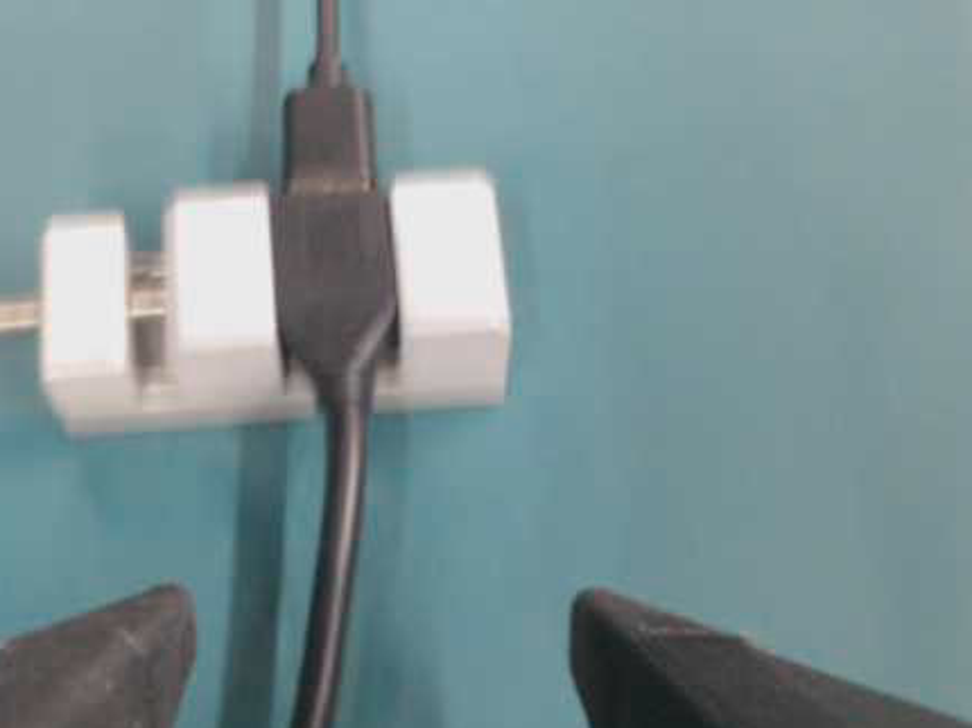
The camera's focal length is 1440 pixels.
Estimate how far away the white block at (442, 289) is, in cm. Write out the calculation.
Actual span ≈ 1.6 cm
Endpoints: (398, 289), (507, 289)
Span in pixels = 507 - 398 = 109 px
Distance = focal length × actual span / span in pixels = 1440 × 1.6 / 109 = 21.1 cm
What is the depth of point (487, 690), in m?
0.214
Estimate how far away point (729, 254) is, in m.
0.239
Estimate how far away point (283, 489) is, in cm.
22.8
